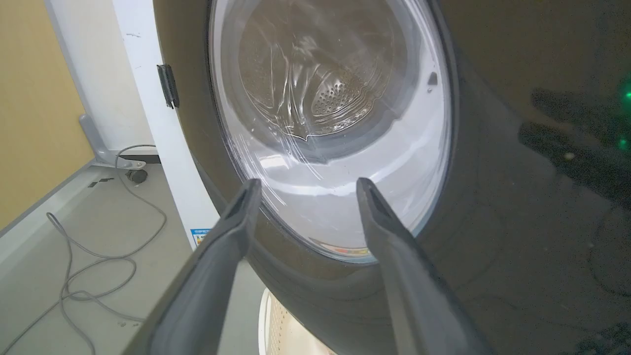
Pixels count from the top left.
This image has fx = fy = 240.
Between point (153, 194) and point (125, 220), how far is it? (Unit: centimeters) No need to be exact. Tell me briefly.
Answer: About 14 centimeters.
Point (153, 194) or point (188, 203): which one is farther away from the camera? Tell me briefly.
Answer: Point (153, 194) is deeper.
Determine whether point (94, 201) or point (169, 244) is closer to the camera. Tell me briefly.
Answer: Point (169, 244), I think.
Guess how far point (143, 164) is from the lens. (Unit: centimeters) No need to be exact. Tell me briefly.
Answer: That's 95 centimeters.
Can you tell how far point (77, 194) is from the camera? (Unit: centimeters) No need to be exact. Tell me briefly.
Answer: Depth: 87 centimeters.
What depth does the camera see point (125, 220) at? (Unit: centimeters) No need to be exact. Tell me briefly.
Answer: Estimated at 77 centimeters.
